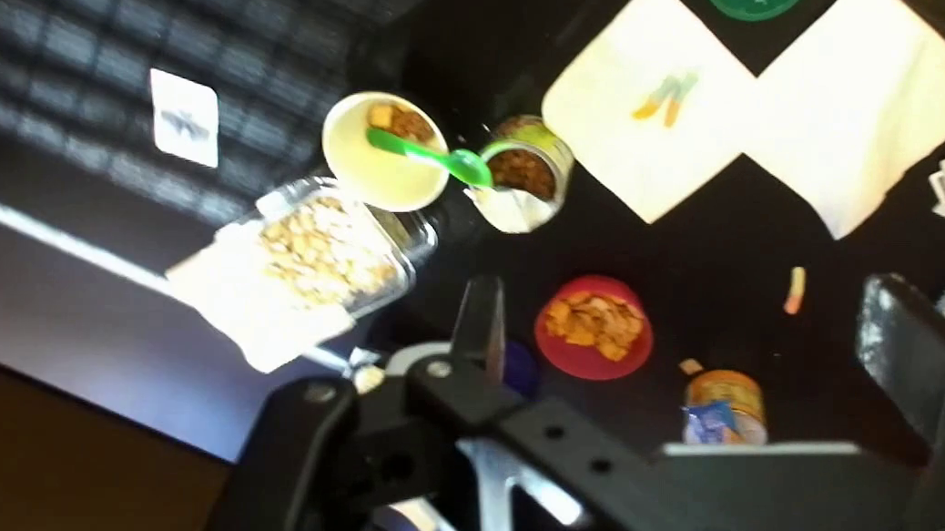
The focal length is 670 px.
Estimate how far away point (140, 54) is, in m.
0.656
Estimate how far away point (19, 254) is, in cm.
83.3
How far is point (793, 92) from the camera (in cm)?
57.4
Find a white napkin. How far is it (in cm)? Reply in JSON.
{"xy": [873, 88], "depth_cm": 56.0}
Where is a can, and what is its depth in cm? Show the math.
Pixel: (720, 384)
Endpoints: (694, 377), (765, 421)
Apparent size = sqrt((765 - 694)**2 + (421 - 377)**2) = 84 px
Physical size ~ 8.9 cm
Distance = focal length * physical size / apparent size = 670 * 8.9 / 84 = 71.0 cm
